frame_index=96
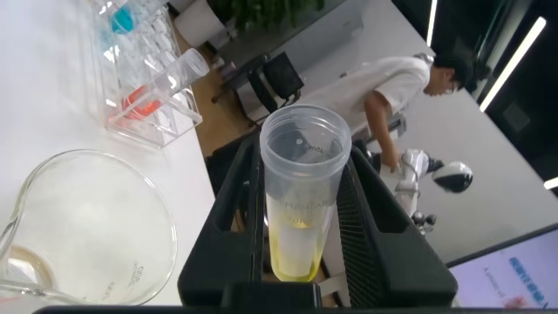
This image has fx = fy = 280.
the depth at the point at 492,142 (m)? 2.84m
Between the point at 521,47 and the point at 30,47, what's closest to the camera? the point at 30,47
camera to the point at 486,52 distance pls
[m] 3.62m
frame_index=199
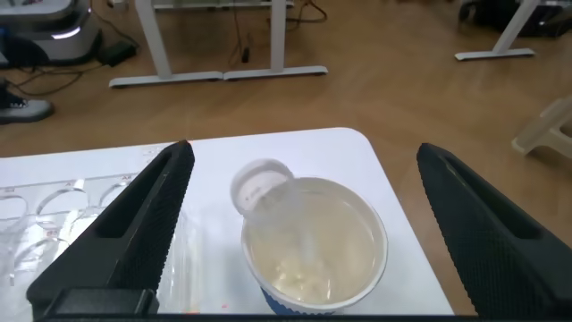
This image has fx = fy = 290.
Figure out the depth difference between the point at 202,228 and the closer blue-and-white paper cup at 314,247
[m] 0.10m
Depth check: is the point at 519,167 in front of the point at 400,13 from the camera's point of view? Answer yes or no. yes
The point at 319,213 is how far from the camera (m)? 0.16m
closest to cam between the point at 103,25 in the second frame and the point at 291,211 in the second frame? the point at 291,211 in the second frame
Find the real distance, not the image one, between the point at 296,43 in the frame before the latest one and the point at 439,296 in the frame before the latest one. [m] 3.44m
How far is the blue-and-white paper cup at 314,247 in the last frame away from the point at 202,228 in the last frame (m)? 0.14m
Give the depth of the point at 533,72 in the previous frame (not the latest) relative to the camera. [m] 3.29m
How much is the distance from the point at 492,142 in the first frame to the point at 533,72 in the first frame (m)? 1.27m
